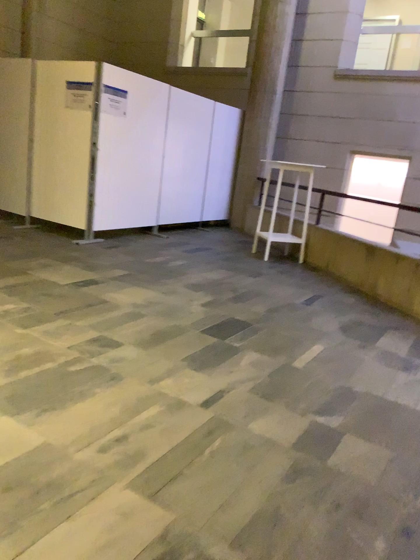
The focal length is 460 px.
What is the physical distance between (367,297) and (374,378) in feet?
6.35

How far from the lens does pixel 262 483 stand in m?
1.68

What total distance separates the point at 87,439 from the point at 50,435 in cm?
14

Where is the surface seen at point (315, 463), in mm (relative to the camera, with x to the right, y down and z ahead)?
(418, 751, 1837)

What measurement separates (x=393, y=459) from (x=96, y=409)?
1.27m

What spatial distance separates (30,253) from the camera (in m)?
4.49

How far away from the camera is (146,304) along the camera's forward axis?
3.46 meters

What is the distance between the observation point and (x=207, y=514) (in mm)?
1493

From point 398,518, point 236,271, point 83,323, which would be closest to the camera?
point 398,518

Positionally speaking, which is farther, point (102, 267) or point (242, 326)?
point (102, 267)

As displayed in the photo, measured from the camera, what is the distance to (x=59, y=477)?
5.16ft

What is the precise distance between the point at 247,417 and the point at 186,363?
1.90 ft

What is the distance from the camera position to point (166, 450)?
1.79m

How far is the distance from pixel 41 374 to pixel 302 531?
139 centimetres

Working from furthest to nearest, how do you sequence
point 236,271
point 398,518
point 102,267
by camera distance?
1. point 236,271
2. point 102,267
3. point 398,518

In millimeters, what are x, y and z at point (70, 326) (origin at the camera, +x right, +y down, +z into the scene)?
(-857, 321, 2859)

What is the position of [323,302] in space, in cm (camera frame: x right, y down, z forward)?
(102, 25, 412)

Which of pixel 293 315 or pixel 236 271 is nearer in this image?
pixel 293 315

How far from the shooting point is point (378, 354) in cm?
309

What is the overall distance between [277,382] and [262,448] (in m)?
0.63

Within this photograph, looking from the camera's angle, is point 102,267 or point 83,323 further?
point 102,267

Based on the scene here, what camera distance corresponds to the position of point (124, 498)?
1.51 meters

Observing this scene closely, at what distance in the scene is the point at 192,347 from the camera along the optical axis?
279cm
